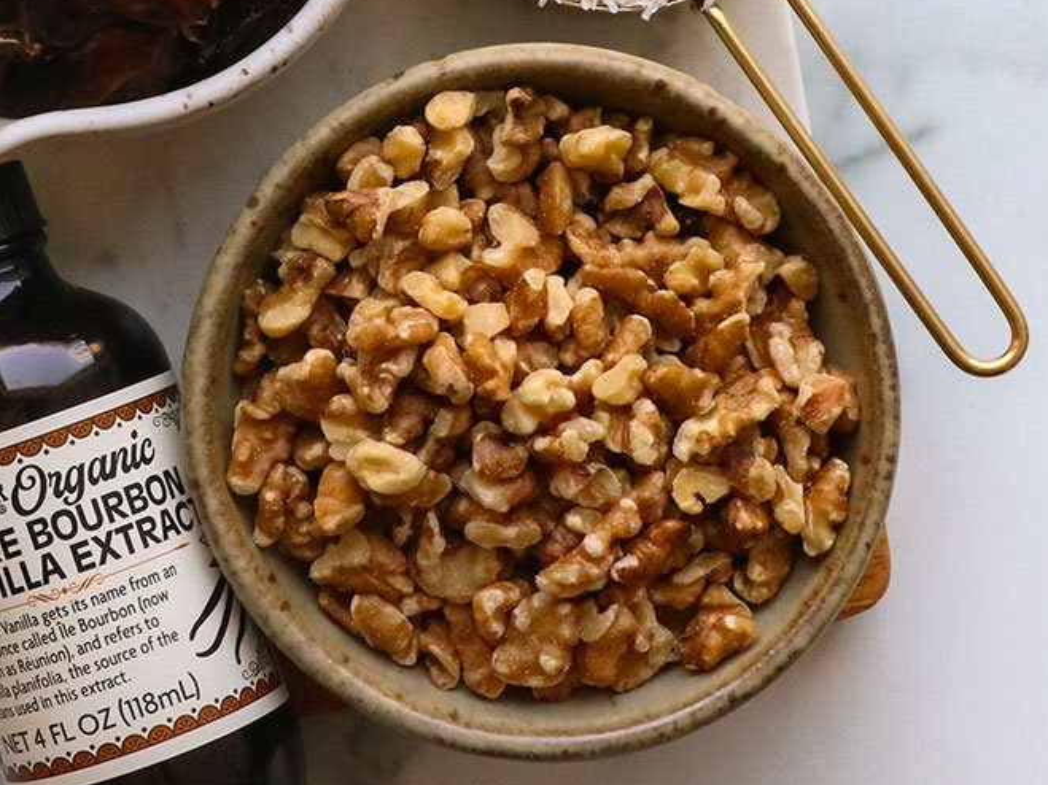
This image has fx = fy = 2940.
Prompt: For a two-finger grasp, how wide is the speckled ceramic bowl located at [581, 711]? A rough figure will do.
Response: 113mm

